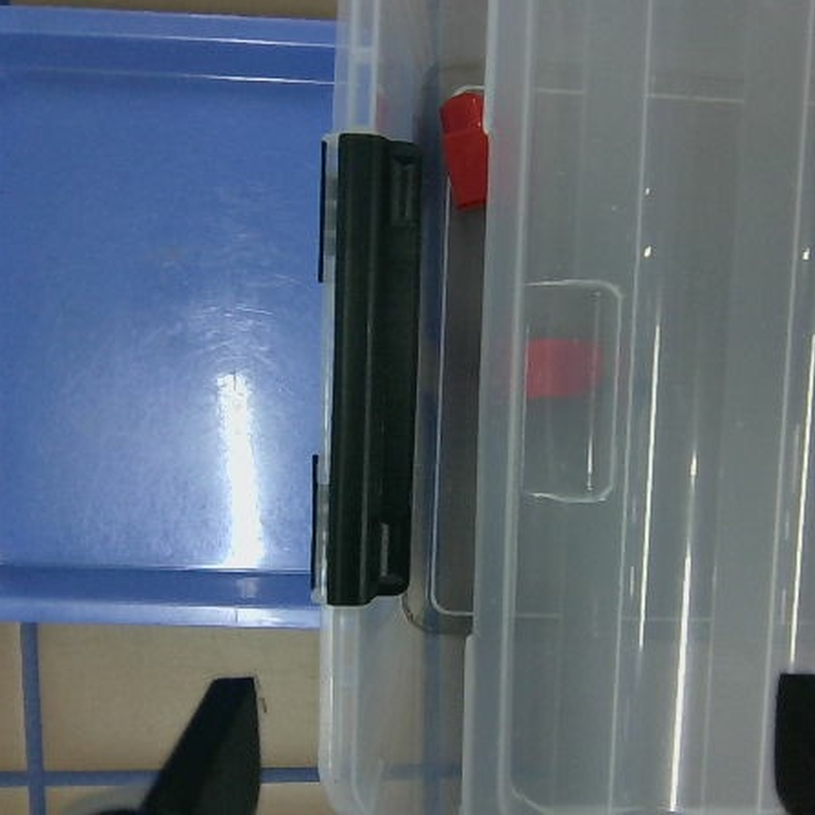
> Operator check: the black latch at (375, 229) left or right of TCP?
I'd say left.
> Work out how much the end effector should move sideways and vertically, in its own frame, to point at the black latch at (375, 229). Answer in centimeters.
It's 4.2 cm left and 9.7 cm up.
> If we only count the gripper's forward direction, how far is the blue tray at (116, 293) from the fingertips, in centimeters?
33.2 cm from the fingertips.
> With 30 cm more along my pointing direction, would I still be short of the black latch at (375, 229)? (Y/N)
N
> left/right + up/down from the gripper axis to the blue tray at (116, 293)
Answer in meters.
Move 0.207 m left and 0.073 m up.
